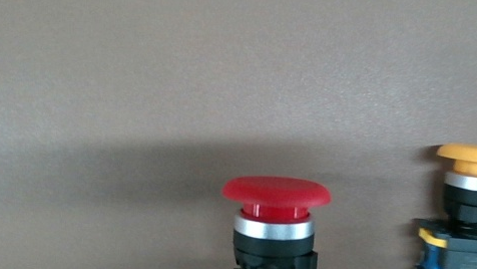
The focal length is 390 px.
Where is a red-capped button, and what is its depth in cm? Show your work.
Location: (270, 199)
Edge pixels: (230, 199), (330, 199)
Size in pixels = 330 - 230 = 100 px
Physical size ~ 3.5 cm
Depth = focal length * physical size / size in pixels = 390 * 3.5 / 100 = 13.7 cm
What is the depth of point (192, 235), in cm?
18.4
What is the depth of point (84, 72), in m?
0.176
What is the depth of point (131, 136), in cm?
17.9
